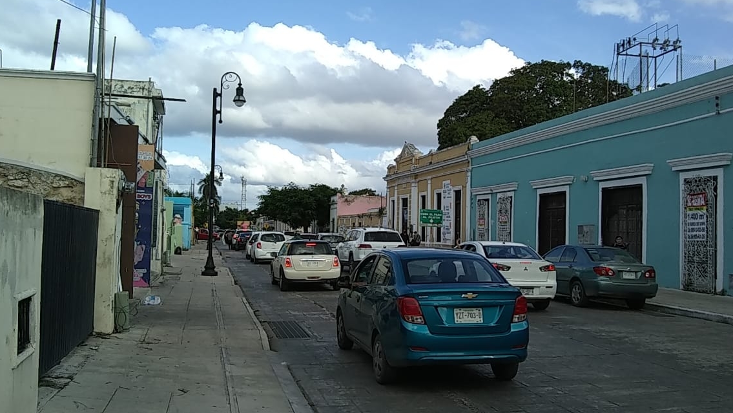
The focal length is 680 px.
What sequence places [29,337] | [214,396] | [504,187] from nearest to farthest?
[29,337]
[214,396]
[504,187]

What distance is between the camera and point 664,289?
66.4ft

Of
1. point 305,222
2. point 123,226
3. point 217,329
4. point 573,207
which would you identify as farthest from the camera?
point 305,222

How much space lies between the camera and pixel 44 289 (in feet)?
22.8

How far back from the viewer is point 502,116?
50.1 meters

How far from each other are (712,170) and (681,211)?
5.10 feet

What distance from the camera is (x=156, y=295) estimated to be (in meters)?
17.0

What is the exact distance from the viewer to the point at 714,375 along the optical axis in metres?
8.48

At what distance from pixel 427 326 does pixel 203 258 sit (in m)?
31.7

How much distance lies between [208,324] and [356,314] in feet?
14.1

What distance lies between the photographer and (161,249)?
25212 millimetres

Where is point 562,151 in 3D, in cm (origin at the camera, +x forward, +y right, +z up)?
(2699, 774, 216)

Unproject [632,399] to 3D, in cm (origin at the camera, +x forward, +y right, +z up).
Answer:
(726, 282, -204)

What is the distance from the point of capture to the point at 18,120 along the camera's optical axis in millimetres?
12363

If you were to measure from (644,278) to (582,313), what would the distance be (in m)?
1.94

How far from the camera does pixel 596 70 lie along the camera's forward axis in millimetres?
52813

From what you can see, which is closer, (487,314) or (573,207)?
(487,314)

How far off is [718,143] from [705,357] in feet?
36.1

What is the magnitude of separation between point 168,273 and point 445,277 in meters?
19.1

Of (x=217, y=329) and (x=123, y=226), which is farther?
(x=123, y=226)

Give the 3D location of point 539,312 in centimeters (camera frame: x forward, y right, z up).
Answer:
(1508, 381, -233)

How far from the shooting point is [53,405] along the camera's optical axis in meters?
6.25

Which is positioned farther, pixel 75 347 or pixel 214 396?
pixel 75 347
